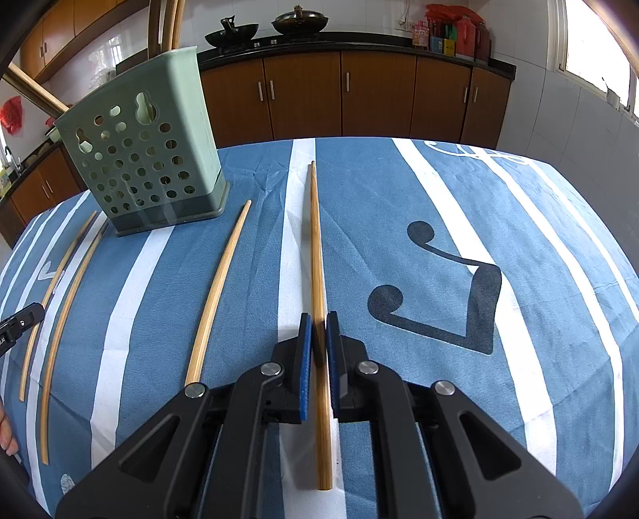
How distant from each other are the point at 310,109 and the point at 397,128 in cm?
49.6

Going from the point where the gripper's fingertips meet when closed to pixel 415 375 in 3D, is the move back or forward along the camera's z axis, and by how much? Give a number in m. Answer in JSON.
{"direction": "back", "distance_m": 0.023}

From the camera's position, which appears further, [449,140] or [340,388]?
[449,140]

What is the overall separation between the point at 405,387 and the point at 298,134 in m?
1.33

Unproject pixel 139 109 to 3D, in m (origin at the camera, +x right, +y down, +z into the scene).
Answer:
(-0.120, -0.100, 0.108)

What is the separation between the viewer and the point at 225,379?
0.11 meters

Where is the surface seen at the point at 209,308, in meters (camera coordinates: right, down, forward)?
(-0.064, 0.029, 0.132)

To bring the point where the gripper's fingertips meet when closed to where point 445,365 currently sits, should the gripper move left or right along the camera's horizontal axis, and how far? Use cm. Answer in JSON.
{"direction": "right", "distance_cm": 6.4}

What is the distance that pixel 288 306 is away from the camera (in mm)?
136

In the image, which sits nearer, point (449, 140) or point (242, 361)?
point (242, 361)

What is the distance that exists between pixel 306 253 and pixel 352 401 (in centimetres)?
10.7

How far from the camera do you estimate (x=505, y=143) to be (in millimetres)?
1181

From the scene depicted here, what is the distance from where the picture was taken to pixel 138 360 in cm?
11.1

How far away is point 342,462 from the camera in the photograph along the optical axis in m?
0.08

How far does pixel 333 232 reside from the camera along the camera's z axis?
174mm

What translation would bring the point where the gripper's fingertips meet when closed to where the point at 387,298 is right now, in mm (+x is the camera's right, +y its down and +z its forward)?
(38, -14, 8)

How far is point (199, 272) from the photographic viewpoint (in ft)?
0.51

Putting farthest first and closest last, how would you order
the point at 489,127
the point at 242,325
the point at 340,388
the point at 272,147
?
the point at 489,127
the point at 272,147
the point at 242,325
the point at 340,388

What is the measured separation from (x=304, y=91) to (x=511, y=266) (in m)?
1.22

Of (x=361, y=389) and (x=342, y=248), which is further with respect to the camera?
(x=342, y=248)

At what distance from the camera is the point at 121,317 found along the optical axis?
0.13 meters

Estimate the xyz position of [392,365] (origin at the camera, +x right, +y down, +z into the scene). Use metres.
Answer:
(0.036, 0.053, 0.111)

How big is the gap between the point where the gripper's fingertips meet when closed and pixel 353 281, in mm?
35

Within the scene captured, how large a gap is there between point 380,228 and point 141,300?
0.18m

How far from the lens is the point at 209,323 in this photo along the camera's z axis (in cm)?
12.7

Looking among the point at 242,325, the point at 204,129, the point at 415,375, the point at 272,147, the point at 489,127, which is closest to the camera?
the point at 415,375

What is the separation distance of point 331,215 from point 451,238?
0.311 feet
